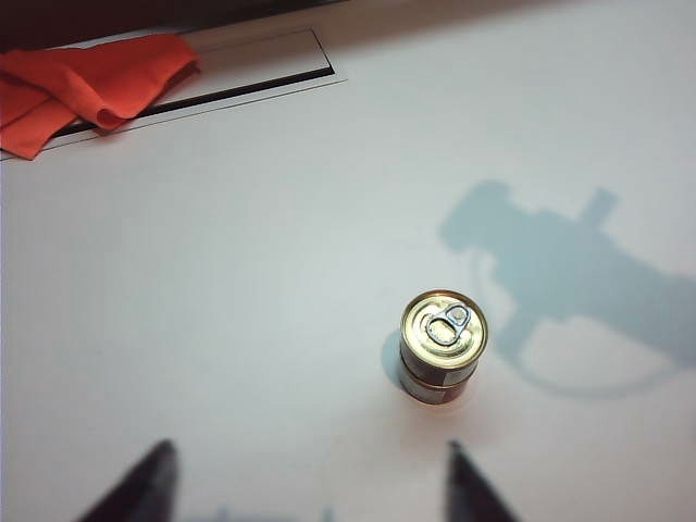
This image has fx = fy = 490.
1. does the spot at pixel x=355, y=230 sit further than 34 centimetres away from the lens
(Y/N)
Y.
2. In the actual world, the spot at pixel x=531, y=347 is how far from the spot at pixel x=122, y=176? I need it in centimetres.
Around 41 centimetres.
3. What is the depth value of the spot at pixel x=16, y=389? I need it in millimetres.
Around 369 millimetres.
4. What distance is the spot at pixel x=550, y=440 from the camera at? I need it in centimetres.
Around 34 centimetres.
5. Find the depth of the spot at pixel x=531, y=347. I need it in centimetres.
Around 38 centimetres.
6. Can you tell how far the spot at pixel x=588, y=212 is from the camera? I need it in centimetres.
Around 45 centimetres.
